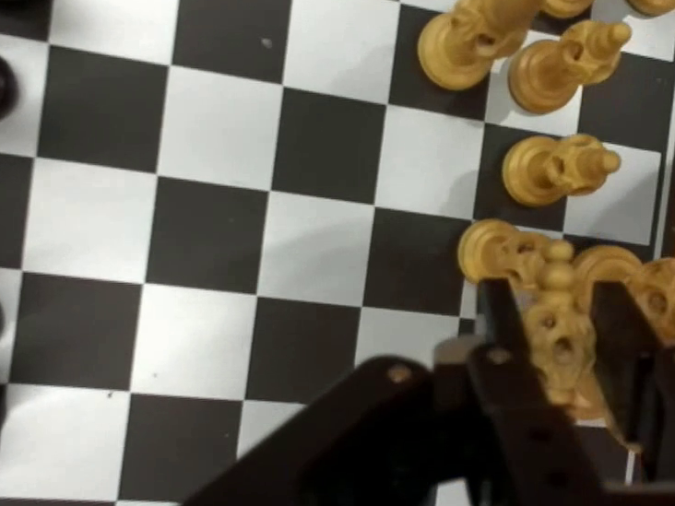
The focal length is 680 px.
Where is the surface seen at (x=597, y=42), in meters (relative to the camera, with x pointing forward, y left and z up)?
(0.207, -0.083, 0.067)

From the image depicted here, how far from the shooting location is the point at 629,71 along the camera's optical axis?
269mm

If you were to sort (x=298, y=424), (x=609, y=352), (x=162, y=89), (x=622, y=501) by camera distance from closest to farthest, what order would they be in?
(x=622, y=501) → (x=298, y=424) → (x=609, y=352) → (x=162, y=89)

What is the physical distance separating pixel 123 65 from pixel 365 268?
0.112 m

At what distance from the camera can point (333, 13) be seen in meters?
0.256

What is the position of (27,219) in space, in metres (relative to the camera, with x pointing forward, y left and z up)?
(0.251, 0.105, 0.011)

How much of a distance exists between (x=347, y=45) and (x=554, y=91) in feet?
0.266

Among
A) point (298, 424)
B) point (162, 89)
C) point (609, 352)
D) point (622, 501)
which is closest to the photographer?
point (622, 501)

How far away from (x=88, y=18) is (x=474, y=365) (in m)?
0.196

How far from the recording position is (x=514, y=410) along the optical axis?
0.099 m

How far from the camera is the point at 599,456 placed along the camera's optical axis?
27.4cm

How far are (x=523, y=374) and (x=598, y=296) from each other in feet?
0.157

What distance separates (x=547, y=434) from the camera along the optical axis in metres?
0.093

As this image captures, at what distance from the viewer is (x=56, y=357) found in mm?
254

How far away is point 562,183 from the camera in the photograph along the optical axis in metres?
0.220

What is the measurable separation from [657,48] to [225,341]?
0.212 m

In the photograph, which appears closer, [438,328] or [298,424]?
[298,424]

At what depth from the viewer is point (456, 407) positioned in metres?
0.117

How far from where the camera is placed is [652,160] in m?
0.271

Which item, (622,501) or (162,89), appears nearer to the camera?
(622,501)

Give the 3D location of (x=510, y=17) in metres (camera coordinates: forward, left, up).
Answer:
(0.191, -0.050, 0.068)

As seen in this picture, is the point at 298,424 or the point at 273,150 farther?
the point at 273,150

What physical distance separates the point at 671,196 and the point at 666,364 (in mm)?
180
